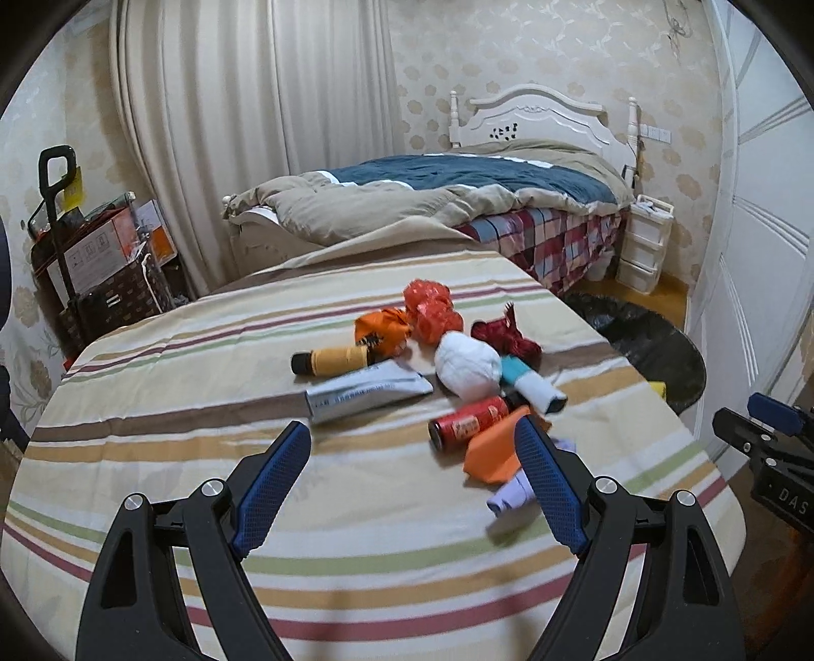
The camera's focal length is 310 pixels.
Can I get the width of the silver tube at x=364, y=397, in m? I'd say 0.031 m.
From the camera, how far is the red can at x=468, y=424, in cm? Depth: 18.7 cm.
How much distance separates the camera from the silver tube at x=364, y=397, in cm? About 21.8 cm.
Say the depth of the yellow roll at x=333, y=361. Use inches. Its depth is about 9.8 in.
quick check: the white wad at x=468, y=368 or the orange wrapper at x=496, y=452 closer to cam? The orange wrapper, I think.
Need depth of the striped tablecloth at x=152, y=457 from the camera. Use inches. It's roughly 7.3 in from the lens.
